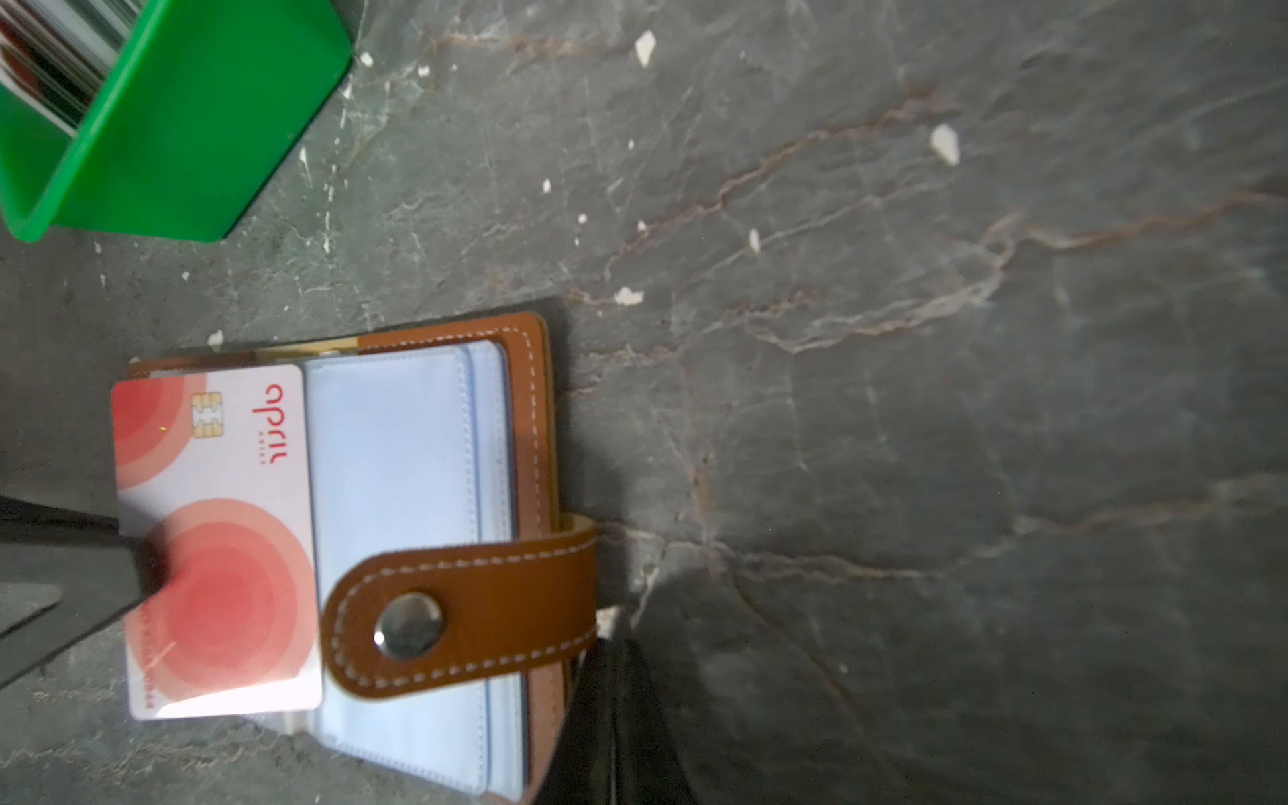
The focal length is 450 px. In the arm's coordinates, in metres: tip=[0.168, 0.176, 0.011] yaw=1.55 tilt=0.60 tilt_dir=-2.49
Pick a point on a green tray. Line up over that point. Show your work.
Green tray: pixel (175, 139)
Going straight down, the gripper lands at: (618, 651)
Gap right in the picture ~ -0.106 m
Gap up in the picture ~ 0.112 m
Picture right, in the arm's axes = (cos(yaw), sin(yaw)) = (cos(1.55), sin(1.55)) = (0.021, 1.000)
Picture up, in the arm's axes = (-sin(yaw), cos(yaw)) = (-1.000, 0.021)
Move = gap right * picture right + gap up * picture up = -0.106 * (0.021, 1.000) + 0.112 * (-1.000, 0.021) = (-0.114, -0.104) m
New position = tip + move = (0.168, 0.176) + (-0.114, -0.104) = (0.054, 0.072) m
Distance to move = sqrt((-0.114)**2 + (-0.104)**2) = 0.154 m
Lined up before moving (within 0.02 m)? 0.154 >= 0.02, so no
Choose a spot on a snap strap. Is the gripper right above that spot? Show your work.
Snap strap: pixel (460, 612)
Going straight down, the gripper lands at: (618, 651)
Gap right in the picture ~ -0.016 m
Gap up in the picture ~ 0.018 m
Picture right, in the arm's axes = (cos(yaw), sin(yaw)) = (cos(1.55), sin(1.55)) = (0.021, 1.000)
Picture up, in the arm's axes = (-sin(yaw), cos(yaw)) = (-1.000, 0.021)
Move = gap right * picture right + gap up * picture up = -0.016 * (0.021, 1.000) + 0.018 * (-1.000, 0.021) = (-0.018, -0.016) m
New position = tip + move = (0.168, 0.176) + (-0.018, -0.016) = (0.150, 0.160) m
Distance to move = sqrt((-0.018)**2 + (-0.016)**2) = 0.024 m
Lined up (within 0.02 m)? 0.024 >= 0.02, so no
